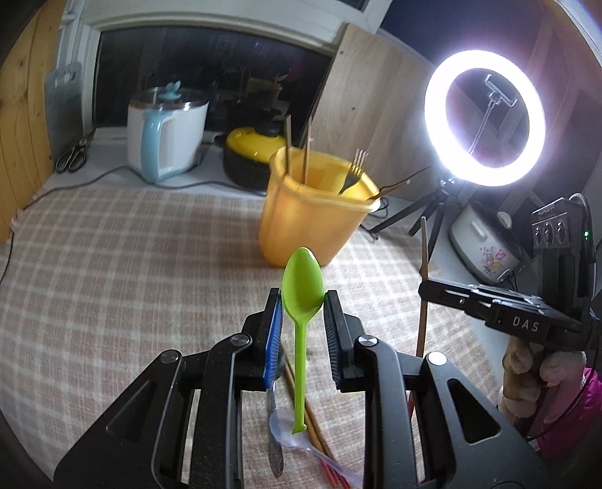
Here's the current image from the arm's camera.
Q1. Order the rice cooker at pixel (x=485, y=244) and the spot at pixel (x=438, y=88) by distance to the camera: which is closest? Tell me briefly.
A1. The spot at pixel (x=438, y=88), it seems.

Q2. Can you tell if the fork at pixel (x=356, y=169) is closer to the camera than the yellow tub at pixel (x=309, y=225)? Write 1 for yes and 0 for no.
A2. 0

Q3. closer to camera: the yellow-lidded pot at pixel (x=252, y=150) or the green plastic spoon at pixel (x=302, y=280)? Tell me briefly.
A3. the green plastic spoon

Q4. What's the depth to the checked cloth at pixel (x=132, y=282)? Roughly is fine. Tell me briefly.
A4. Maybe 0.23 meters.

Q5. Give the depth of the spot at pixel (x=327, y=389) relative to the camera. Roughly is fine. Tell me briefly.
A5. I'd estimate 0.23 meters.

Q6. Where along the depth axis is the spot at pixel (x=339, y=44), counting from the camera? Roughly is fine. Tell me briefly.
A6. 0.38 meters.

Q7. Which has the larger distance to the camera, the spot at pixel (x=299, y=321) or the spot at pixel (x=374, y=330)? Tell me briefly.
A7. My answer is the spot at pixel (x=374, y=330).

Q8. If I drew a straight line from the checked cloth at pixel (x=132, y=282) to the yellow-lidded pot at pixel (x=252, y=150), how long would it be? Roughly is fine. Tell me briefly.
A8. They're about 0.30 meters apart.

